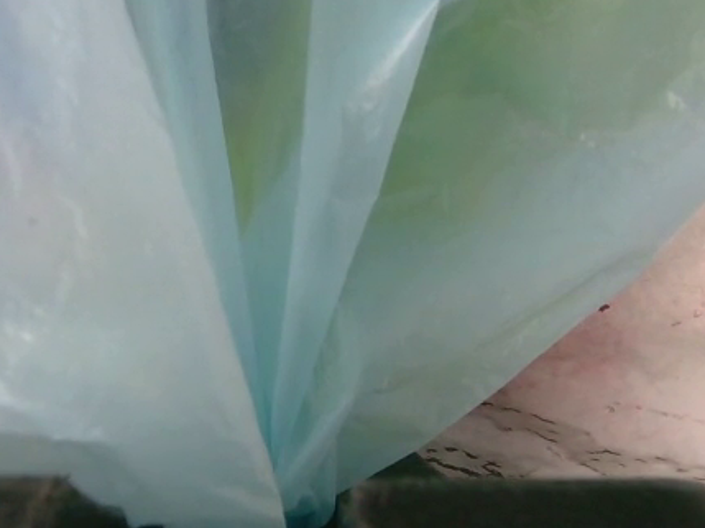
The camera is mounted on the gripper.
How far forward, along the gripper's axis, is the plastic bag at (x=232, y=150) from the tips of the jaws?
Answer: 0.6 inches.
